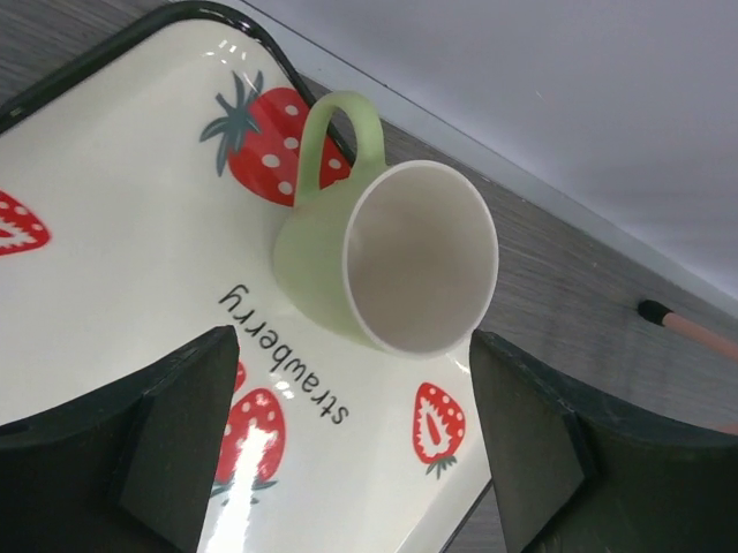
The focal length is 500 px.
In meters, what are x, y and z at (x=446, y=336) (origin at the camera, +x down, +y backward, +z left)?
(0.026, -0.215, -0.033)

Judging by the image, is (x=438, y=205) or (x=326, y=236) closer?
(x=326, y=236)

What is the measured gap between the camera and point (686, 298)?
0.518 meters

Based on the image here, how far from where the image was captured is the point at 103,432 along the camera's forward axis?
0.236 feet

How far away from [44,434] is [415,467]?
11.77 inches

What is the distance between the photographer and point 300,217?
0.807ft

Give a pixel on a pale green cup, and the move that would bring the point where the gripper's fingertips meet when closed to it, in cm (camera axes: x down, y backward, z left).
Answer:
(415, 271), offset (-2.1, -9.6, -2.8)

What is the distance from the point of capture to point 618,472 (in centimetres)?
6.5

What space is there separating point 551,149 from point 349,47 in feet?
0.524

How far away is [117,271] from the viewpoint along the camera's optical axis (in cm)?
23.6

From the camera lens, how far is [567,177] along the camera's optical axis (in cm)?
39.4

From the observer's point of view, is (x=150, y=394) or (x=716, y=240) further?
(x=716, y=240)

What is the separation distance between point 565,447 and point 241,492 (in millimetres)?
238

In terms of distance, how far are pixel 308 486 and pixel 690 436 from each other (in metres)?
0.262

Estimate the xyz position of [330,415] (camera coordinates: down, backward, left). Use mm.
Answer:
(84, -301, 24)

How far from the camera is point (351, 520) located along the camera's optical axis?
0.313 metres

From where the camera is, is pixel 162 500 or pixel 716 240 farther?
pixel 716 240

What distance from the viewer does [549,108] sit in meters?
0.304
